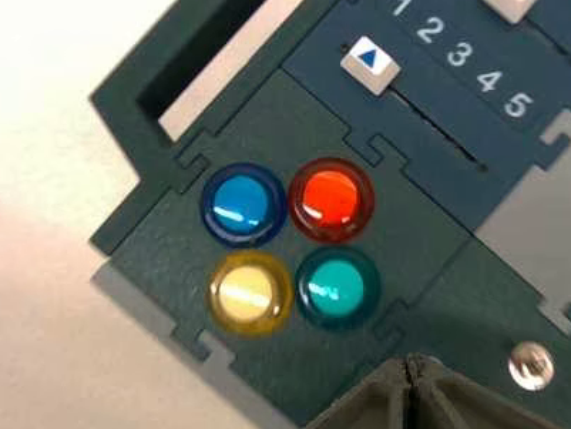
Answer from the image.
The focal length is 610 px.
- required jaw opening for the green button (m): 0.03
